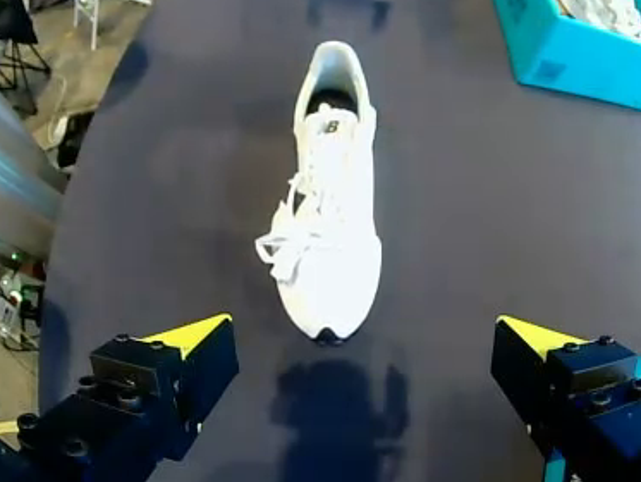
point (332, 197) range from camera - 0.31 m.
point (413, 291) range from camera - 0.37 m.
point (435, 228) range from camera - 0.39 m.
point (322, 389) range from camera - 0.35 m.
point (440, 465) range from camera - 0.32 m.
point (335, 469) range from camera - 0.33 m.
